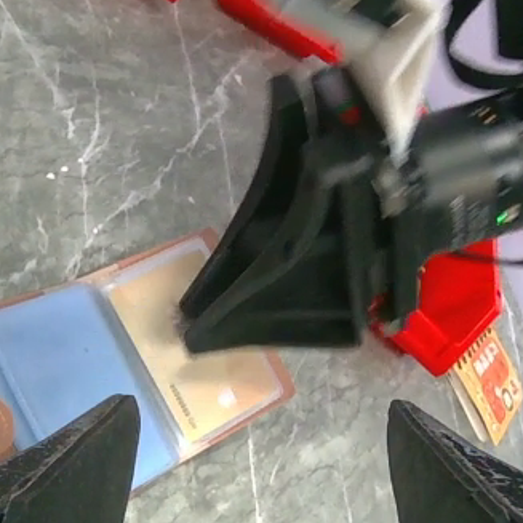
Which direction and how far sideways to align the fingertips with the gold card at (213, 391)? (Unit: metres) Leave out the unit. Positive means right.
Answer:
-0.030
How far past the fingertips, in the pointing direction, is the gold card at (213, 391)? (Unit: metres) Leave out the unit.
Answer:
0.101
